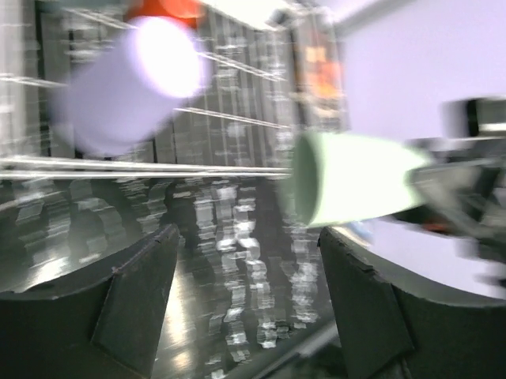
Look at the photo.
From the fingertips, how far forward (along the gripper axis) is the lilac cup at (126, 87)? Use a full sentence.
Along the gripper's pointing direction, the lilac cup at (126, 87) lies ahead of the fingertips by 0.11 metres.
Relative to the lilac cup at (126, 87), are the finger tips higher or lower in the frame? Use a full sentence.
The finger tips are lower in the frame.
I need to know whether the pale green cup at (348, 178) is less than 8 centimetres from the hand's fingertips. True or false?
false
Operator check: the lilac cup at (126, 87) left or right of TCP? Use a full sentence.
The lilac cup at (126, 87) is positioned to the gripper's left.
